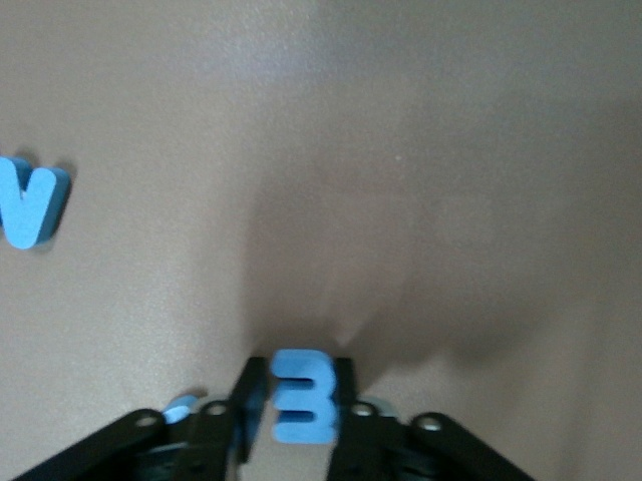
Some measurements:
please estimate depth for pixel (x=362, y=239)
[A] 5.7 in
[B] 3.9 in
[A] 5.7 in
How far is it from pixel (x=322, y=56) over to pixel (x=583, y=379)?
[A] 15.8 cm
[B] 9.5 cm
[A] 15.8 cm
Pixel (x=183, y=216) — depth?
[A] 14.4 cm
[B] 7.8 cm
[A] 14.4 cm
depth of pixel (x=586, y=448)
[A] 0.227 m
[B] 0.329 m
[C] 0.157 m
[C] 0.157 m
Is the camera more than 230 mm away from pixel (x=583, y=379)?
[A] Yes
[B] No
[B] No
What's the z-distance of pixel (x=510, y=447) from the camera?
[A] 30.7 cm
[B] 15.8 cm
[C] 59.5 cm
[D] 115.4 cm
[B] 15.8 cm
